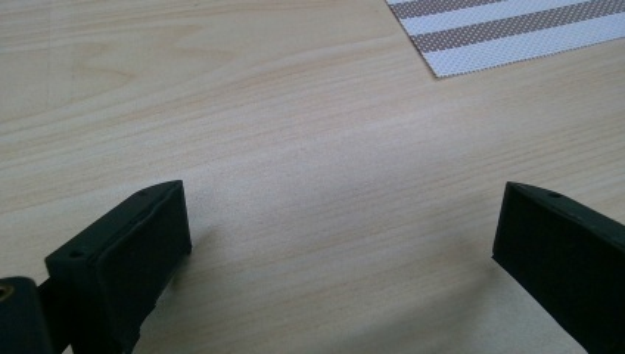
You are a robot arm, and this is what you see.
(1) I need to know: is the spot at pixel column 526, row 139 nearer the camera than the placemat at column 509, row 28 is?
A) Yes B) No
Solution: A) Yes
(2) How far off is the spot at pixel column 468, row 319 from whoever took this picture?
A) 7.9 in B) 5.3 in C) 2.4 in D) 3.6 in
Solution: D) 3.6 in
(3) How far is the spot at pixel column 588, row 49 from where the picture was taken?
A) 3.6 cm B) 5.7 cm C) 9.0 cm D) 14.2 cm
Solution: D) 14.2 cm
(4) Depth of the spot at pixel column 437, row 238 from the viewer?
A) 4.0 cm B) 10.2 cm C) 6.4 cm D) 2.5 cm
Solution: B) 10.2 cm
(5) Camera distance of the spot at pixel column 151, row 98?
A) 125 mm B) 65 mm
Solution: A) 125 mm
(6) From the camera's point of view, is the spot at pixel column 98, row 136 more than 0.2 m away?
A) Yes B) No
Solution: B) No
